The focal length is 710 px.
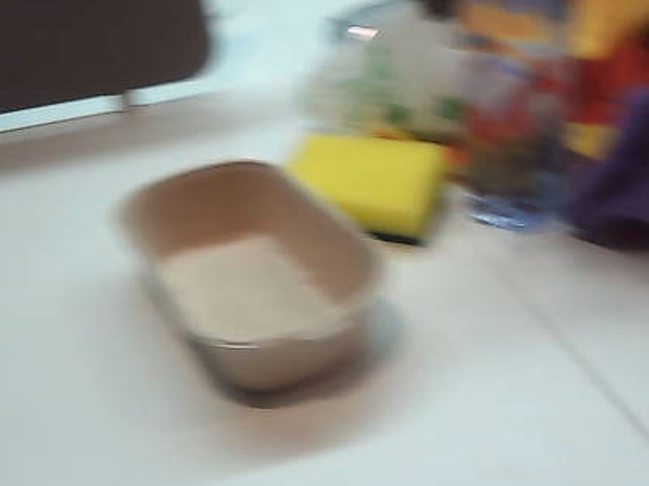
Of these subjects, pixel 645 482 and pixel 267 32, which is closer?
pixel 645 482

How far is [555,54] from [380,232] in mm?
144

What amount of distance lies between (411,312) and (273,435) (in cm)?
11.1

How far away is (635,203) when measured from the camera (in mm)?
414

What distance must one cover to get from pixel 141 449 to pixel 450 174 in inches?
11.56

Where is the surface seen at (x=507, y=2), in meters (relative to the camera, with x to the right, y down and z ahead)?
(0.101, -0.134, 0.408)

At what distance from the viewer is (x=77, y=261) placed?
47.1 cm

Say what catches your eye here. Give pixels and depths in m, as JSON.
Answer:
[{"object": "tray", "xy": [250, 278], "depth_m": 0.437}, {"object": "sponge", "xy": [370, 181], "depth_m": 0.458}]

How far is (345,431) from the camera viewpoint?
0.326 metres

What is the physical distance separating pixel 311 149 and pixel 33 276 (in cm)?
20.5

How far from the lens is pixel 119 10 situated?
24.92 inches

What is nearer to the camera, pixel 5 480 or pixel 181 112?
pixel 5 480

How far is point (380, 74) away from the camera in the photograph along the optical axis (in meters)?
0.528

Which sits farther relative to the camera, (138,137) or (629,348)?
(138,137)

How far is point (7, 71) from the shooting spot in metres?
0.635

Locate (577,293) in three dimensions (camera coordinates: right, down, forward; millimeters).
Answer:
(137, 28, 398)

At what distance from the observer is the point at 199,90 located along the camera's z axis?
0.733 metres

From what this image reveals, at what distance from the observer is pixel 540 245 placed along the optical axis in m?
0.442
